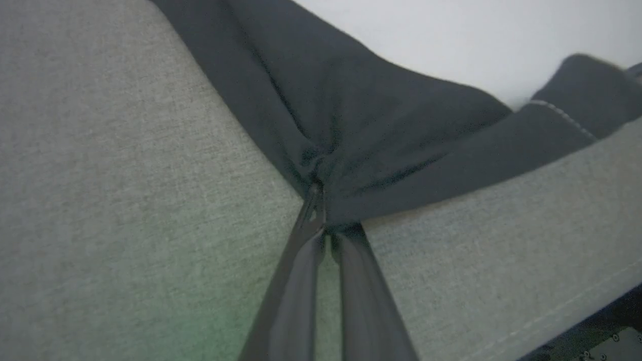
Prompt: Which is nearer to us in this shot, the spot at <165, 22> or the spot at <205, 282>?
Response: the spot at <205, 282>

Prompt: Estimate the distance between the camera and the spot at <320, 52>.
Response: 0.124 metres

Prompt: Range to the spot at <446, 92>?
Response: 0.120 metres

